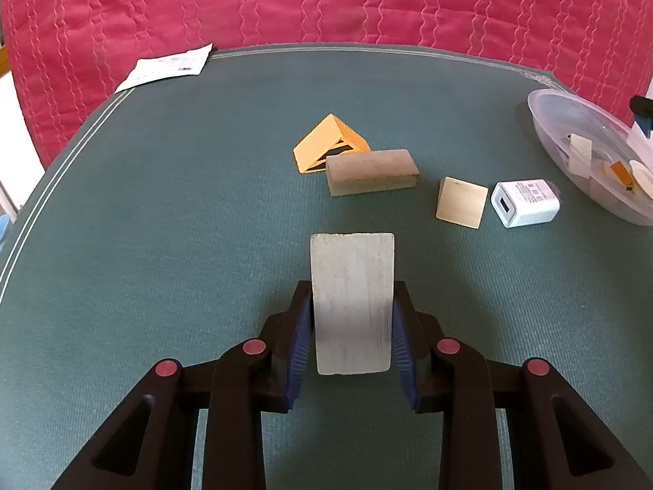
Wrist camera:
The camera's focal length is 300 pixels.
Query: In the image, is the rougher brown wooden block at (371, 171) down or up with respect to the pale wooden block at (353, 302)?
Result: up
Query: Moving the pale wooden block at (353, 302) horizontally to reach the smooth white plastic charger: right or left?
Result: right
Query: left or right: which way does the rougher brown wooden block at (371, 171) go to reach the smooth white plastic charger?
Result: right
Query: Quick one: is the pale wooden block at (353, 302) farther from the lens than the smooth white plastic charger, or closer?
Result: closer
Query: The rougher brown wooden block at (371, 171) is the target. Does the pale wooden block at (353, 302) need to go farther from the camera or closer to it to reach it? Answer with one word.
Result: farther
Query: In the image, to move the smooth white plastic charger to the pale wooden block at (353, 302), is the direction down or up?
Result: down
